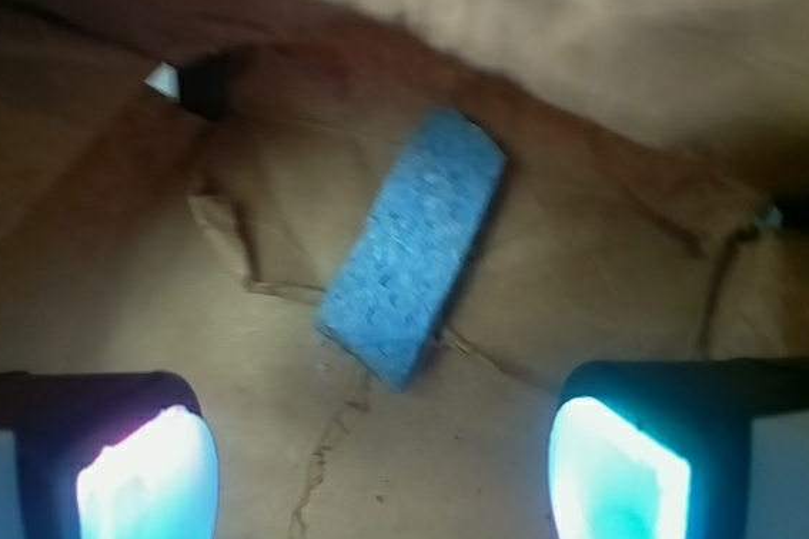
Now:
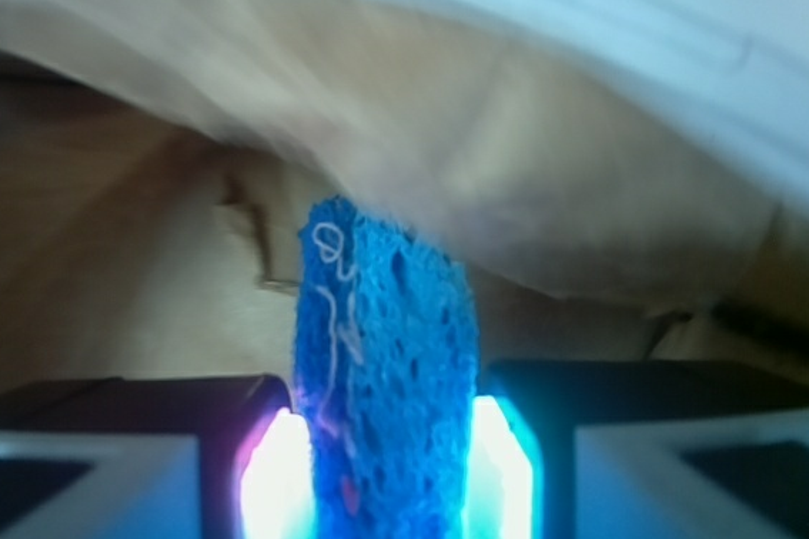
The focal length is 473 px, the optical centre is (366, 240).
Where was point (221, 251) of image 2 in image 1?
[204, 268]
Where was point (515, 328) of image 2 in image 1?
[556, 302]
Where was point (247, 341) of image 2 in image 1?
[241, 369]
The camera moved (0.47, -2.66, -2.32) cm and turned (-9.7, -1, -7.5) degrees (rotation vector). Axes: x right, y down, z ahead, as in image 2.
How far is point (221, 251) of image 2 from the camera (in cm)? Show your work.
Same point in image 1: (204, 268)
Lens distortion: small
With the camera's turn undone = (204, 268) rotated by (9.7, 1, 7.5) degrees = (215, 167)
Disparity in y = 167 − 251 = -84 px
Pixels from centre = 167 − 240 = -73 px
Depth = (focal length × move down − pixels from centre × move ahead) ÷ disparity = (473 × (-2.66) − (-73) × (-2.32)) ÷ (-84) = (-1258.18 − 169.36) ÷ (-84) = -1427.54 ÷ (-84) = 17.0 cm
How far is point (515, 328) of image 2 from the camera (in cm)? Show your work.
Same point in image 1: (556, 302)
Lens distortion: small
With the camera's turn undone = (556, 302) rotated by (9.7, 1, 7.5) degrees = (559, 247)
Disparity in y = 247 − 328 = -81 px
Pixels from centre = 247 − 240 = 7 px
Depth = (focal length × move down − pixels from centre × move ahead) ÷ disparity = (473 × (-2.66) − 7 × (-2.32)) ÷ (-81) = (-1258.18 − (-16.24)) ÷ (-81) = -1241.94 ÷ (-81) = 15.3 cm
